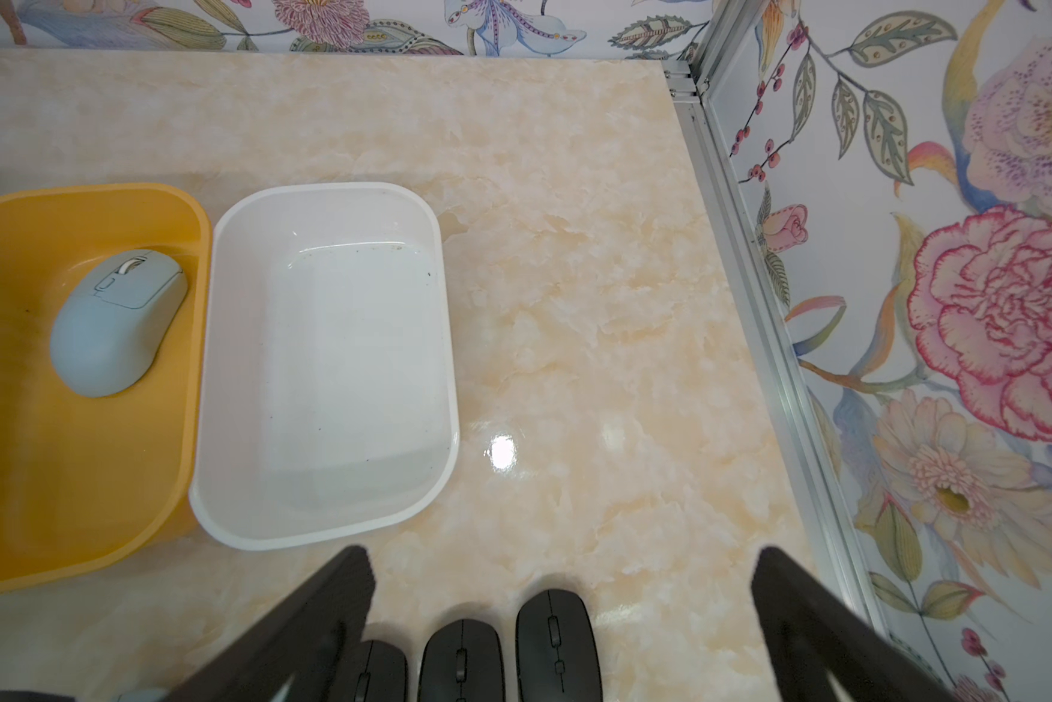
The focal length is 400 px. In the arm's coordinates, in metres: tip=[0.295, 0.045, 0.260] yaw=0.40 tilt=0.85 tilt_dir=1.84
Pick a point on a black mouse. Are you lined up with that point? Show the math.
Black mouse: pixel (558, 662)
Where the gripper would land, going straight down: (518, 532)
Error right in the image ≈ 0.030 m
Error up in the image ≈ -0.076 m
Image right, in the arm's axes = (cos(yaw), sin(yaw)) = (cos(0.40), sin(0.40)) = (0.921, 0.389)
Image up, in the arm's axes = (-sin(yaw), cos(yaw)) = (-0.389, 0.921)
Move = error right · image right + error up · image up = 0.030 · (0.921, 0.389) + (-0.076) · (-0.389, 0.921) = (0.057, -0.058) m
Target = tip + move = (0.295, 0.045) + (0.057, -0.058) = (0.352, -0.013) m
Distance to move = √(0.057² + (-0.058)²) = 0.081 m
Lined up (within 0.02 m)? 0.081 ≥ 0.02, so no
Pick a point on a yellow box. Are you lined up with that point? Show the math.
Yellow box: pixel (97, 459)
Where the gripper would land, going straight down: (518, 532)
Error right in the image ≈ -0.310 m
Error up in the image ≈ 0.044 m
Image right, in the arm's axes = (cos(yaw), sin(yaw)) = (cos(0.40), sin(0.40)) = (0.921, 0.389)
Image up, in the arm's axes = (-sin(yaw), cos(yaw)) = (-0.389, 0.921)
Move = error right · image right + error up · image up = -0.310 · (0.921, 0.389) + 0.044 · (-0.389, 0.921) = (-0.303, -0.080) m
Target = tip + move = (0.295, 0.045) + (-0.303, -0.080) = (-0.008, -0.035) m
Distance to move = √((-0.303)² + (-0.080)²) = 0.313 m
Lined up (within 0.02 m)? 0.313 ≥ 0.02, so no
